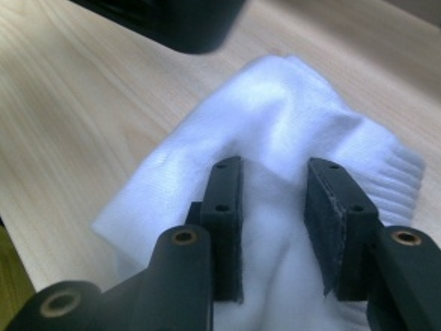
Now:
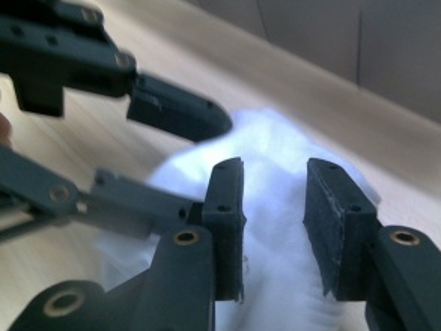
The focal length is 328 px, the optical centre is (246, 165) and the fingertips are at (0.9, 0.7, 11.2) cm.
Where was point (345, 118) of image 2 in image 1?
[422, 61]
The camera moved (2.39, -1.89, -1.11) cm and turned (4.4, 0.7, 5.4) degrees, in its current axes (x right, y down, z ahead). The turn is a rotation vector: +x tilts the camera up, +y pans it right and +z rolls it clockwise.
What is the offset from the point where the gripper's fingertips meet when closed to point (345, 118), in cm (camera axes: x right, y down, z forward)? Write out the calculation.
Same point in image 1: (422, 61)
Lens distortion: small
Corrected for the turn = (422, 61) rotated by (-4.4, -0.7, -5.4) degrees = (404, 73)
Disparity in x = 404 - 345 = 59 px
Pixels from centre = 404 - 246 = 158 px
Depth = (focal length * move right - pixels from centre * move ahead) / disparity = (328 * 2.39 - 158 * (-1.11)) / 59 = (783.92 - (-175.38)) / 59 = 959.3 / 59 = 16.3 cm
Right of the camera = (x - centre x) * depth / focal length = (345 - 246) * 16.3 / 328 = 4.9 cm
Down from the camera = (y - centre y) * depth / focal length = (118 - 165) * 16.3 / 328 = -2.3 cm
From the fingertips = (right, down, depth) - fingertips = (4.9, -2.3, 16.3) - (0.9, 0.7, 11.2) = (4.0, -3.0, 5.1) cm
If I closed now, would that point be between the fingertips? no
